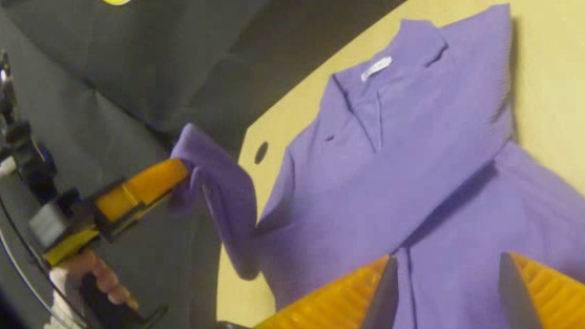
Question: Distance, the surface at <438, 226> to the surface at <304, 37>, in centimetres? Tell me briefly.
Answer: My estimate is 51.6cm.

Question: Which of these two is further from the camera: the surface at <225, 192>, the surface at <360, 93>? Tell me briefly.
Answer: I think the surface at <360, 93>.

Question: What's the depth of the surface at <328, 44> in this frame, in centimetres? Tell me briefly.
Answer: Looks like 63.0cm.

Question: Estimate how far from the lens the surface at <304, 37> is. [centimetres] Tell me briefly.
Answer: The depth is 62.7cm.

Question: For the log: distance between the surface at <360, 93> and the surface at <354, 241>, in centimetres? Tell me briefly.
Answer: Estimated: 25.9cm.

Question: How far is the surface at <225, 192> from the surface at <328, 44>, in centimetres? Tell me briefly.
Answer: Roughly 43.1cm in a straight line.

